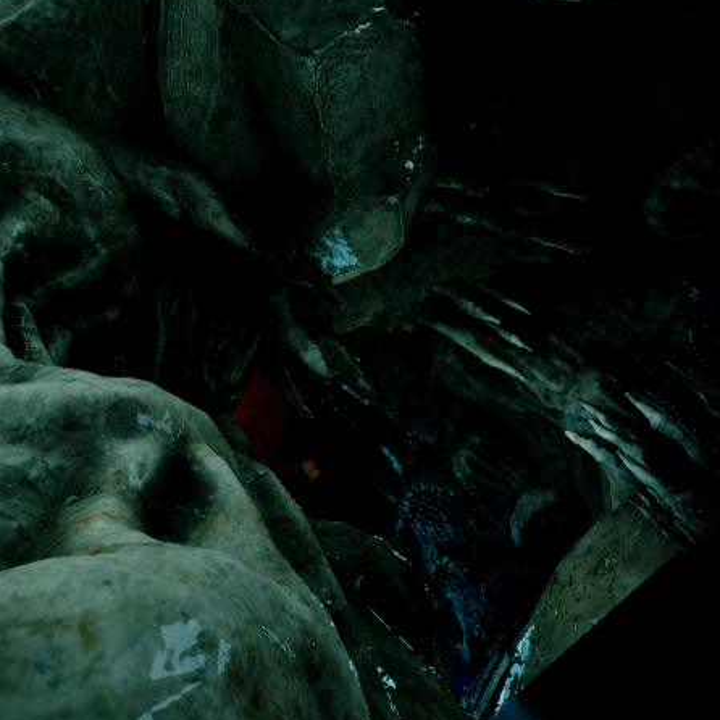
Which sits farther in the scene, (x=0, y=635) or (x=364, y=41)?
(x=364, y=41)

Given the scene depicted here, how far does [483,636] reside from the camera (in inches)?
529

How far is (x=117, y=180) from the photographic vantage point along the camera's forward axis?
367 cm

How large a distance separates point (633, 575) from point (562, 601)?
1.21 metres

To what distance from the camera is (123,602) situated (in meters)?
0.88

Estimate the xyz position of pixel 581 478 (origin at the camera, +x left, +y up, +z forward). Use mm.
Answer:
(-3834, -2087, 9506)

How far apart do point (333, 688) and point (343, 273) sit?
5790 millimetres

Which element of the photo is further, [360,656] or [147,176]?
[147,176]

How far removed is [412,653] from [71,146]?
150 inches

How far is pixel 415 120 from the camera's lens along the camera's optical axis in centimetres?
561

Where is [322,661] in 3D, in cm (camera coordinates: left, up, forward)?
(9, -70, 119)

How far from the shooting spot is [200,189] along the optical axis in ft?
14.2

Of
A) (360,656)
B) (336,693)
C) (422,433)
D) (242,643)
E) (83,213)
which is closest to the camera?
(242,643)

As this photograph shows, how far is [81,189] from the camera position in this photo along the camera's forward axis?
11.1 feet

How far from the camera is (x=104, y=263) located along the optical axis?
3548mm

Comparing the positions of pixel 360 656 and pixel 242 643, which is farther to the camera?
pixel 360 656

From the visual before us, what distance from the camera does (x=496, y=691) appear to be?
7.99 m

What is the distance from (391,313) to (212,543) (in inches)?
310

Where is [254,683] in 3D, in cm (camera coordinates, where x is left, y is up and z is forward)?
(20, -60, 94)

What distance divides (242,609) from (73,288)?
312 centimetres

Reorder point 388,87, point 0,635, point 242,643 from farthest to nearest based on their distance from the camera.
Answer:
1. point 388,87
2. point 242,643
3. point 0,635

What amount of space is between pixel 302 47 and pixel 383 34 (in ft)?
2.64

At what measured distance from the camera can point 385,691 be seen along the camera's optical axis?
1.51m
